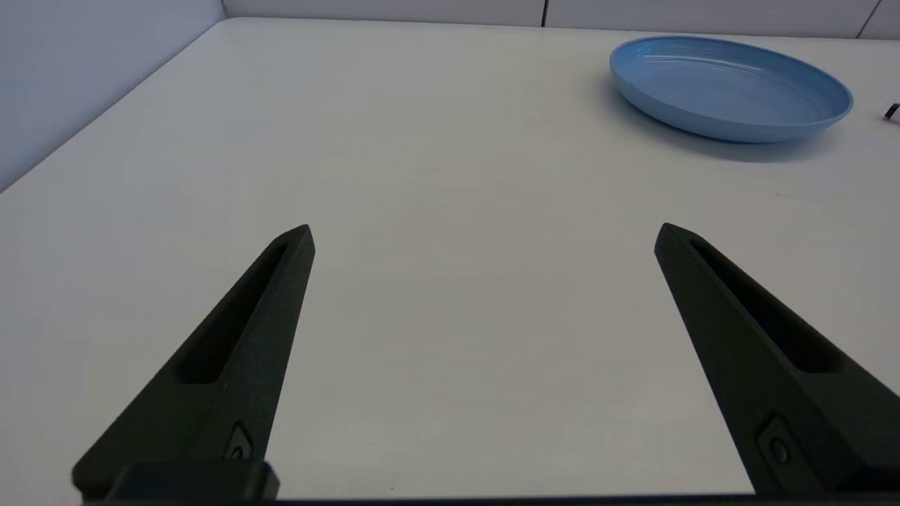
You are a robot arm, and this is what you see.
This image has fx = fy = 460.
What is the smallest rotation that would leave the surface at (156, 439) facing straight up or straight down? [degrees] 8°.
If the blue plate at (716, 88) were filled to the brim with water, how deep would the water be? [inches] 0.9 inches.
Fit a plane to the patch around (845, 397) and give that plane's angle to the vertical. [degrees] 79°.
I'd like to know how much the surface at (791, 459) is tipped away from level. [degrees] 87°.
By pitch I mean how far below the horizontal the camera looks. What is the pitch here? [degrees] 42°.
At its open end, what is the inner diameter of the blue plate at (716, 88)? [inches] 7.5 inches.
